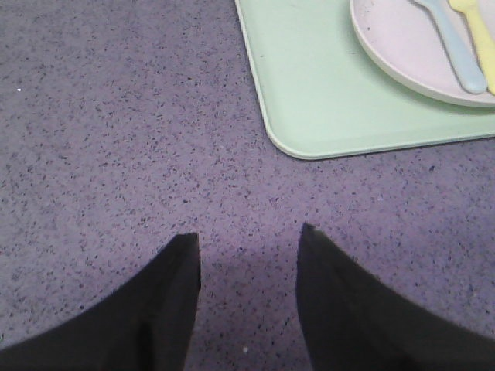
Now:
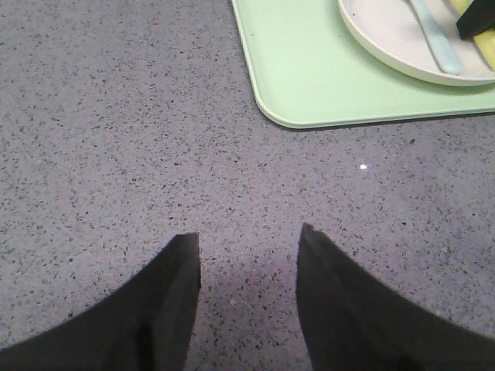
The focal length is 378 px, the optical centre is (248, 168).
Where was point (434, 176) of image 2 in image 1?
[455, 207]
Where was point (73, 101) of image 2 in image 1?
[80, 137]
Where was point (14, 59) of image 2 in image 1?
[20, 93]
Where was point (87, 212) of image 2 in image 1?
[95, 257]
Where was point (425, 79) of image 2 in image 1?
[444, 100]
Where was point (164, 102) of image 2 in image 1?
[170, 131]
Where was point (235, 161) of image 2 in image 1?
[245, 196]
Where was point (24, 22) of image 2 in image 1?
[29, 52]
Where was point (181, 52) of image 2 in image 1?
[188, 79]
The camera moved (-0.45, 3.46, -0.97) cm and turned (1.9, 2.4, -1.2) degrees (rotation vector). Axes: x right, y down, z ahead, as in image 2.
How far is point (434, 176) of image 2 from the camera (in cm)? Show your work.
Match in image 1: (455, 207)
Lens distortion: small
Without the rotation = (455, 207) rotated by (-1.9, -2.4, 1.2) degrees = (435, 223)
Parallax in y = 223 − 176 = 47 px
Pixels from centre = 223 − 168 = 55 px
Depth = (focal length × move down − pixels from centre × move ahead) / parallax = (378 × 3.46 − 55 × (-0.97)) / 47 = (1307.88 − (-53.35)) / 47 = 1361.23 / 47 = 29.0 cm
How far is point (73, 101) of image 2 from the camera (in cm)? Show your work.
Match in image 1: (80, 137)
Lens distortion: small
Without the rotation = (80, 137) rotated by (-1.9, -2.4, 1.2) degrees = (62, 145)
Parallax in y = 145 − 101 = 44 px
Pixels from centre = 145 − 168 = -23 px
Depth = (focal length × move down − pixels from centre × move ahead) / parallax = (378 × 3.46 − (-23) × (-0.97)) / 44 = (1307.88 − 22.31) / 44 = 1285.57 / 44 = 29.2 cm
